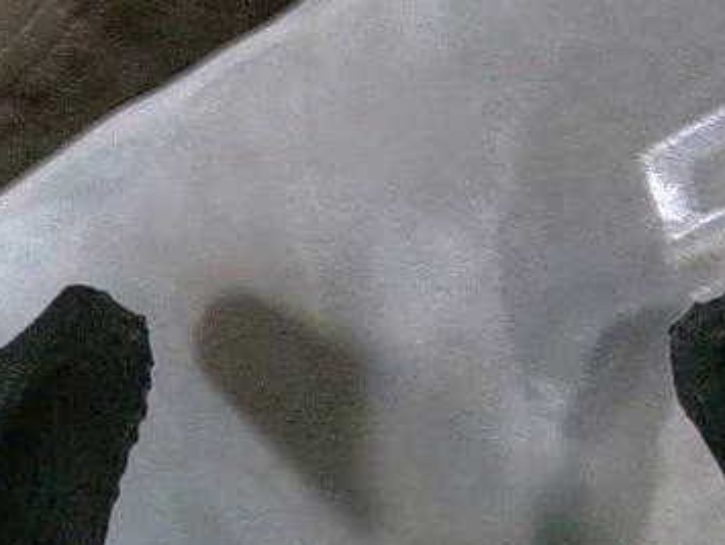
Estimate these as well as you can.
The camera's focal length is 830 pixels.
Q1. Out of the point at 88,25 and the point at 203,280, which is closer in?
A) the point at 88,25
B) the point at 203,280
A1. B

Q2. Out of the point at 329,392 and the point at 54,337, which is closer in?
A) the point at 329,392
B) the point at 54,337
A2. B

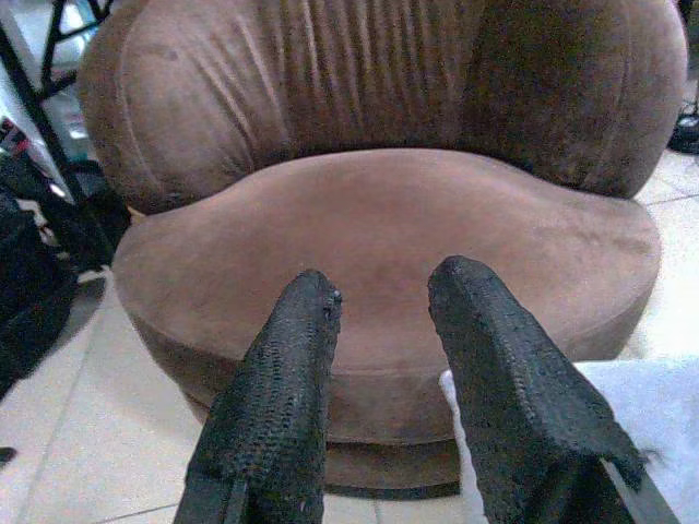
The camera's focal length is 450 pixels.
Q3. Out of the point at 450,318 and the point at 459,211, which is closer in?
A) the point at 450,318
B) the point at 459,211
A3. A

Q4. Out of the point at 546,280 and the point at 55,340, which is closer in?
A) the point at 546,280
B) the point at 55,340
A4. A

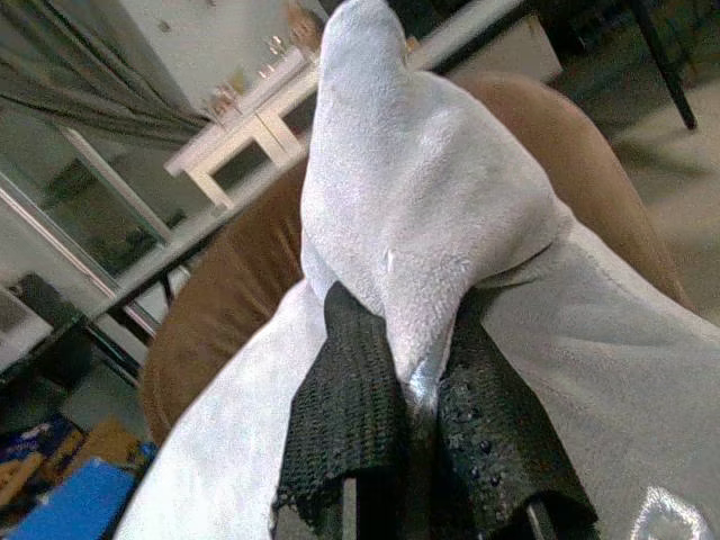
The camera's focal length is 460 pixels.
Q5. Out of the point at 685,395 and the point at 272,324, which is closer in?
A) the point at 685,395
B) the point at 272,324
A5. A

Q6. Out of the point at 431,473 and the point at 349,97, which is closer in?
A) the point at 431,473
B) the point at 349,97
A6. A

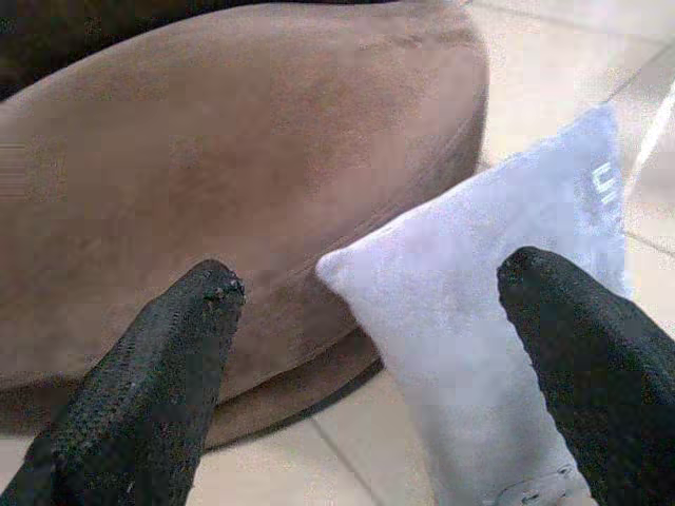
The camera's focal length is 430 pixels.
Q7. Out of the point at 155,33 and the point at 72,130, which is closer in?
A) the point at 155,33
B) the point at 72,130
A7. B

Q8. Out of the point at 270,459 and the point at 173,346, which is closer in?
A) the point at 173,346
B) the point at 270,459
A8. A

